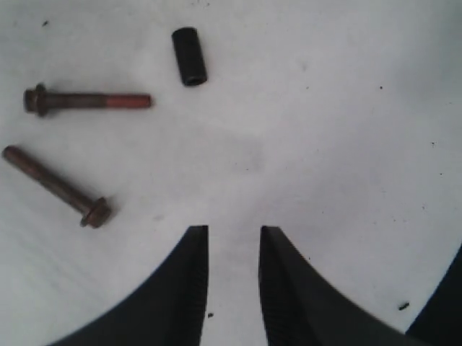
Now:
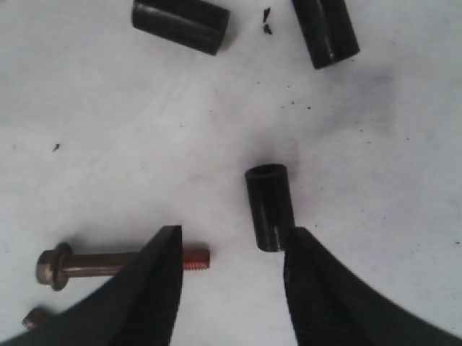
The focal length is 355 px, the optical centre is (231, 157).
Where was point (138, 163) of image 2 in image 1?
[137, 39]
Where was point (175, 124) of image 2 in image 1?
[162, 18]
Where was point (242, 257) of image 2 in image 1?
[203, 99]
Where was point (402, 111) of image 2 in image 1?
[289, 18]
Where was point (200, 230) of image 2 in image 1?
[176, 81]
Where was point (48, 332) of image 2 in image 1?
on the gripper
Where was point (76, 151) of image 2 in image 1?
[98, 30]
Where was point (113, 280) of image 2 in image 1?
on the gripper
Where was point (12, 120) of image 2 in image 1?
[58, 9]
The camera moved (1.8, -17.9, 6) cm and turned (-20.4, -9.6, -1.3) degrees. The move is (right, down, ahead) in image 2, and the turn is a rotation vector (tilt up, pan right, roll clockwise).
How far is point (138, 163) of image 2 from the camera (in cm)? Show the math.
In image 1: (137, 39)
Lens distortion: small
Corrected for the turn = (137, 39) rotated by (20.4, 9.6, 1.3) degrees = (191, -123)
Disparity in y = -123 - 163 = -286 px
Pixels from centre = -123 - 157 = -280 px
Depth = (focal length * move down - pixels from centre * move ahead) / disparity = (355 * (-17.9) - (-280) * 6) / (-286) = (-6354.5 - (-1680)) / (-286) = -4674.5 / (-286) = 16.3 cm
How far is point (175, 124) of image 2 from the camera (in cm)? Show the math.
In image 1: (162, 18)
Lens distortion: small
Corrected for the turn = (162, 18) rotated by (20.4, 9.6, 1.3) degrees = (219, -156)
Disparity in y = -156 - 124 = -280 px
Pixels from centre = -156 - 157 = -313 px
Depth = (focal length * move down - pixels from centre * move ahead) / disparity = (355 * (-17.9) - (-313) * 6) / (-280) = (-6354.5 - (-1878)) / (-280) = -4476.5 / (-280) = 16.0 cm
